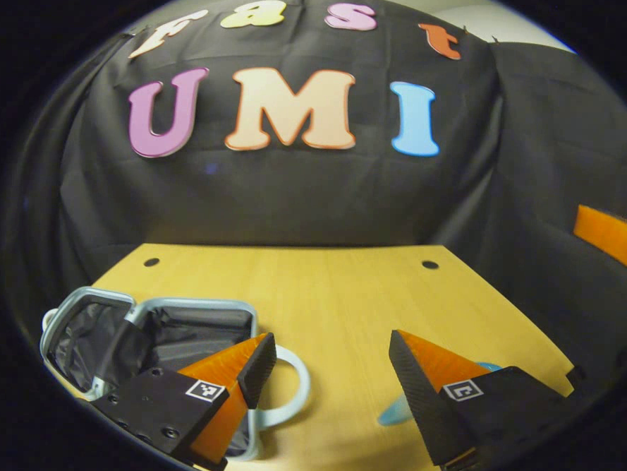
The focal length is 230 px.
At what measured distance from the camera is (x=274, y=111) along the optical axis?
50.9 cm

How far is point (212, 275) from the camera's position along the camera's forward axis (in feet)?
1.722

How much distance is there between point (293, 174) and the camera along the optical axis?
601 mm

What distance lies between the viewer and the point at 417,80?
0.498 metres

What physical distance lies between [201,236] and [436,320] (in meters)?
0.697

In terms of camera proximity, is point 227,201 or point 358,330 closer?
point 358,330

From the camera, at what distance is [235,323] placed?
1.063 ft

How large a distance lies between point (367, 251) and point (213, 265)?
1.467 feet

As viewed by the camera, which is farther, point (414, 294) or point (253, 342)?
point (414, 294)

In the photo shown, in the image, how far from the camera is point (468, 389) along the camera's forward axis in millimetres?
50

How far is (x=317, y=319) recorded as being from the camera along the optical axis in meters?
0.394

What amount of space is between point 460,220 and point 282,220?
61.1 cm

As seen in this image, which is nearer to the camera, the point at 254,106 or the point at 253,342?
the point at 253,342

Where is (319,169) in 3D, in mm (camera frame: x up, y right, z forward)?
(207, 15, 602)

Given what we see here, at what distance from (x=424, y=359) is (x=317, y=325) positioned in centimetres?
31.5

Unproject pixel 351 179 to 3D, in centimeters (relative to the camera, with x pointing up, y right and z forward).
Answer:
(18.2, 10.7, 62.3)

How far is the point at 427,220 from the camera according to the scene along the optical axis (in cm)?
69.8
